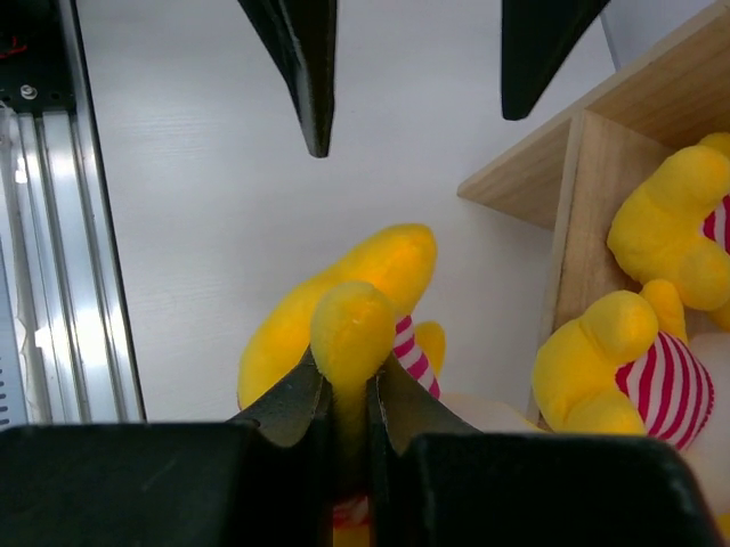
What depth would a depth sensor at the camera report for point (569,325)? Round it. Close to 28cm.
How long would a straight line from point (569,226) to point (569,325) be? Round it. Somewhere around 9cm.
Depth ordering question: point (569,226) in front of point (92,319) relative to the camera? yes
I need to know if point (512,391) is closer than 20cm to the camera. no
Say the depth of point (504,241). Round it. Somewhere near 56cm.
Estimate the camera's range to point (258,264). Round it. Point (258,264) sits about 47cm away.
